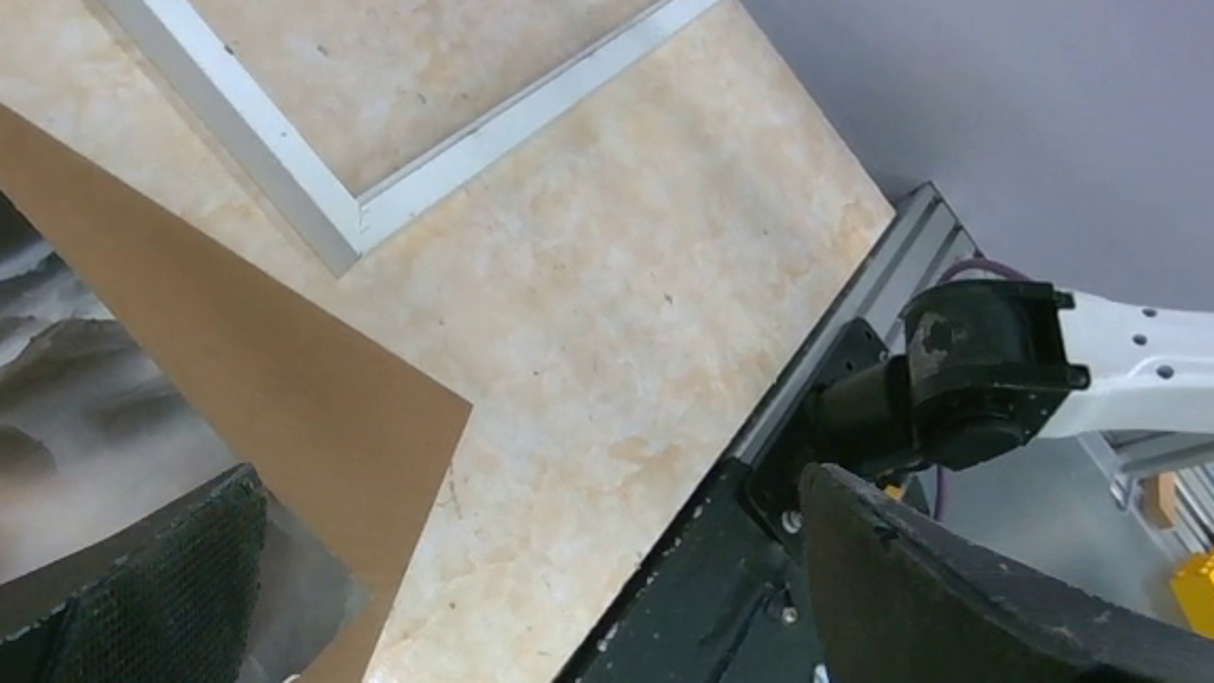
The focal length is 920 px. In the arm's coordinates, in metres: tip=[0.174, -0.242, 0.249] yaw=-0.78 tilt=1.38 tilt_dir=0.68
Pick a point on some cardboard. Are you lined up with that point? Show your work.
Cardboard: pixel (341, 421)
Going straight down, the gripper lands at: (189, 676)
Offset right in the image ≈ 0.044 m
Offset up in the image ≈ 0.110 m
Image right, in the arm's axes = (cos(yaw), sin(yaw)) = (cos(-0.78), sin(-0.78)) = (0.711, -0.703)
Image up, in the arm's axes = (-sin(yaw), cos(yaw)) = (0.703, 0.711)
Move = offset right · image right + offset up · image up = 0.044 · (0.711, -0.703) + 0.110 · (0.703, 0.711) = (0.109, 0.047) m
Goal = tip + move = (0.174, -0.242) + (0.109, 0.047) = (0.283, -0.195) m
Distance to move = √(0.109² + 0.047²) = 0.119 m
Lined up (within 0.02 m)? 0.119 ≥ 0.02, so no
